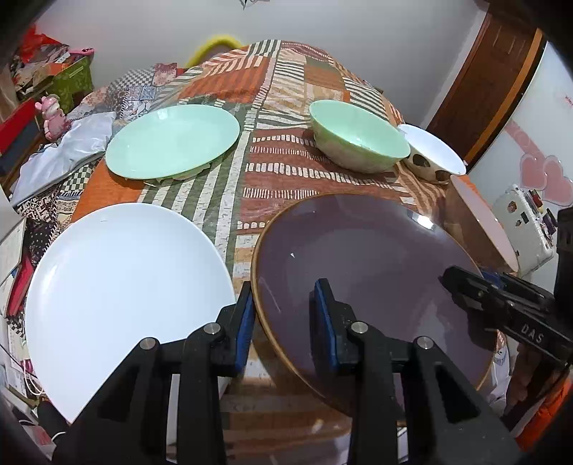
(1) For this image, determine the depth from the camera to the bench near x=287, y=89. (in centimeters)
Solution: 40.0 cm.
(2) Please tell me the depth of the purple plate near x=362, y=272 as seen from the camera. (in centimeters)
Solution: 15.1 cm.
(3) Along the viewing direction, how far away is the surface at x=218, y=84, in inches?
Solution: 14.2 in.
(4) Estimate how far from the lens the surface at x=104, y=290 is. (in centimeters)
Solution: 12.3 cm.
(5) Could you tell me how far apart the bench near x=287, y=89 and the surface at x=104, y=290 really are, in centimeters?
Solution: 46.7 cm.
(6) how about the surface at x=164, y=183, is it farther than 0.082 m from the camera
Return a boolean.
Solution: True
